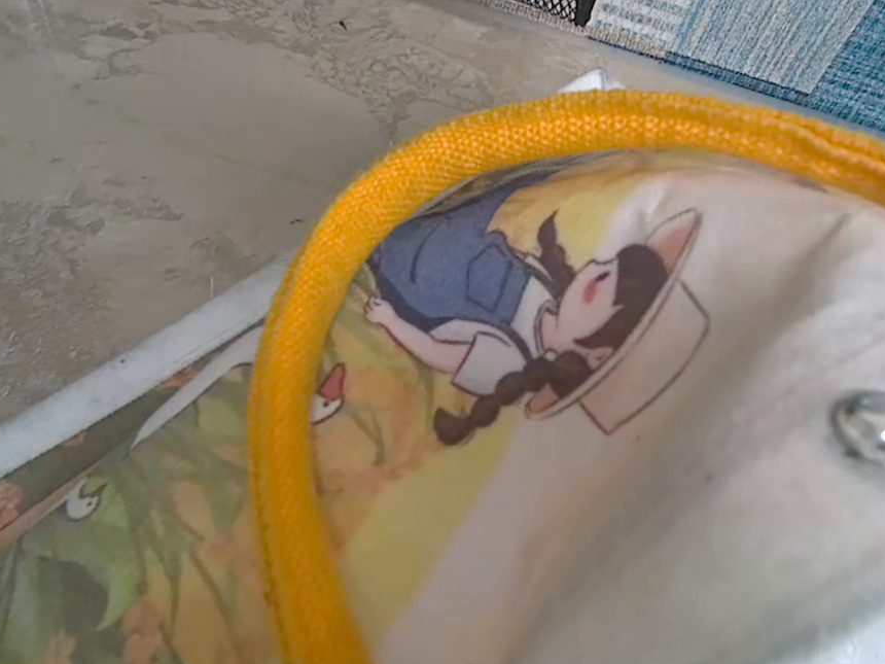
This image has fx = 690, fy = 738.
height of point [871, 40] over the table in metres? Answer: 0.044
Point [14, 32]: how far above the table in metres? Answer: 0.000
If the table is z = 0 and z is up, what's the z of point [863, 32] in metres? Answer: 0.048
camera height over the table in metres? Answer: 0.304
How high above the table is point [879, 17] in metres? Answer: 0.062
